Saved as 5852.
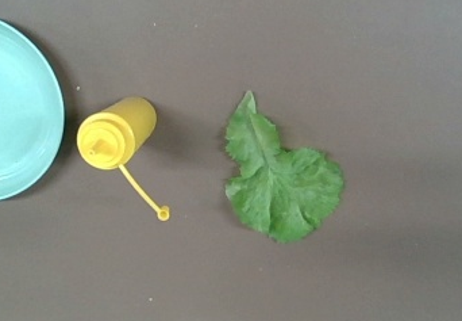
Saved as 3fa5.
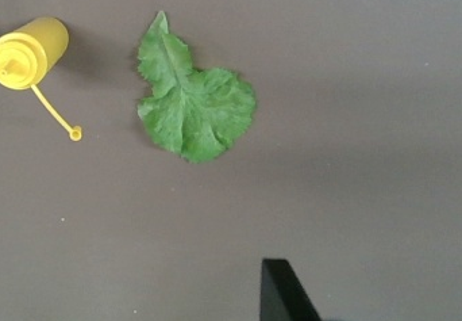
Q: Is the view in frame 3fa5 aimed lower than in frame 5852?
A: yes
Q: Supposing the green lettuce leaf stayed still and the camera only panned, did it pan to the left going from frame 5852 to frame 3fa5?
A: no
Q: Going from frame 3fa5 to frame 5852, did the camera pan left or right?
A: left
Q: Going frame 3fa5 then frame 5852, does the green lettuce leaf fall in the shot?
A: yes
